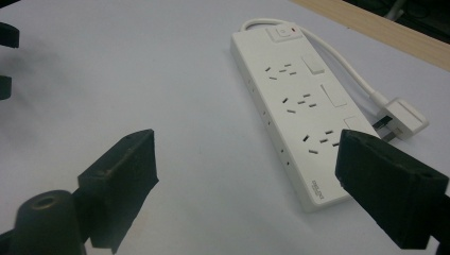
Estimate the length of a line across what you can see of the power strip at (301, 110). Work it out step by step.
Actual size ≈ 8.9 cm
Edge pixels: (266, 126), (345, 91)
Size in the image = √((345 − 266)² + (126 − 91)²) = 86 px
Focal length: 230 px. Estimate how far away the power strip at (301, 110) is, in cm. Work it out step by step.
Distance from the camera = focal length × actual size / size in the image = 230 × 8.9 / 86 = 23.8 cm
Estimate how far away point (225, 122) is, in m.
0.243
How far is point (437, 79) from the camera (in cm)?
27.4
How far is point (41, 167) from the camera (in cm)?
21.4
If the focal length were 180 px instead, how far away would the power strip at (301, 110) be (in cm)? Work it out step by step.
Distance from the camera = focal length × actual size / size in the image = 180 × 8.9 / 86 = 18.6 cm
